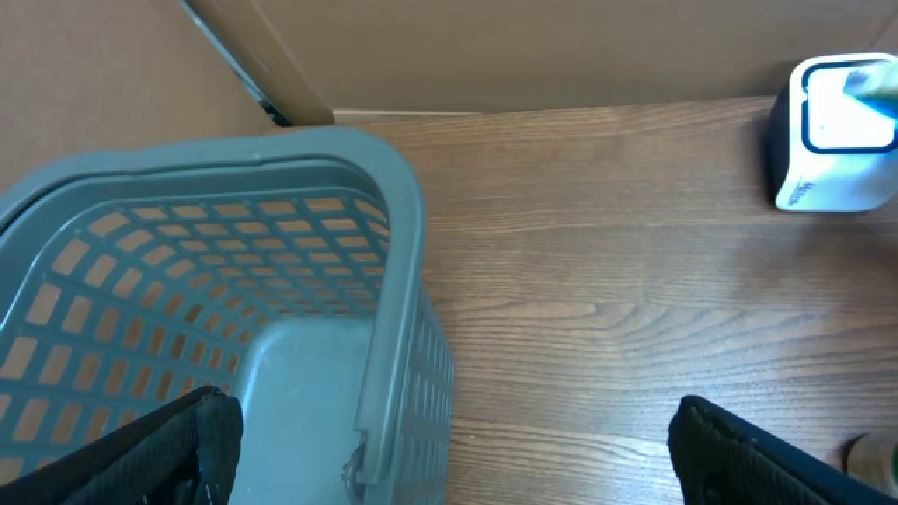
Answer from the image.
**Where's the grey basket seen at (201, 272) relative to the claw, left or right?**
Left for the grey basket.

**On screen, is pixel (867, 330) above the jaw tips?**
Yes.

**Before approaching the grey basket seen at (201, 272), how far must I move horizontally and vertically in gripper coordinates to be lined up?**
Move 0.220 m left and 0.119 m down.

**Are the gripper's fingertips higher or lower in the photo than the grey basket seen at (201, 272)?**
The gripper's fingertips are lower in the photo.

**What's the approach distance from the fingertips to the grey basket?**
Still 0.281 m.

